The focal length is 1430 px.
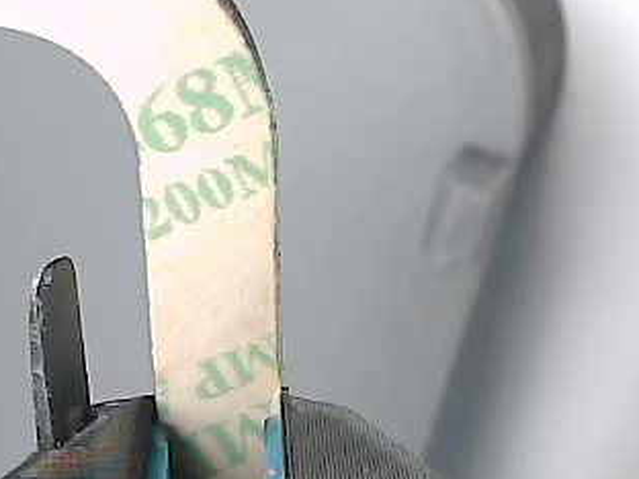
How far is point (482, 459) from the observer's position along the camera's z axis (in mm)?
286

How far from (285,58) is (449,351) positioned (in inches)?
2.05

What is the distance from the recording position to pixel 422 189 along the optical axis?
0.215m

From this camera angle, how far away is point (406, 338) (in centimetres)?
22.3

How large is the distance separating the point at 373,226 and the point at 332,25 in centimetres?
3.2

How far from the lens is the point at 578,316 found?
272 millimetres

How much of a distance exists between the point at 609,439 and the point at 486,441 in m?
0.025

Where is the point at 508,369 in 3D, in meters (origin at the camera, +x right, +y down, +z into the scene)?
(0.038, 0.026, 0.279)

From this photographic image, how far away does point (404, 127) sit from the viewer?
0.701 ft

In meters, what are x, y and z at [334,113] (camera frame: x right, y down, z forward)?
(0.002, -0.019, 0.216)

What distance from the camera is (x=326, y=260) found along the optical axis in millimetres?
224

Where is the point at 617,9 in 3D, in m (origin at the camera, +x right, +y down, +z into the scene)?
(0.055, -0.042, 0.252)

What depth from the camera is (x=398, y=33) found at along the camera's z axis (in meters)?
0.210

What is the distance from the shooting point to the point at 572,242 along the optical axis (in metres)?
0.268

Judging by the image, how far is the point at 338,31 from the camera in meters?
0.212
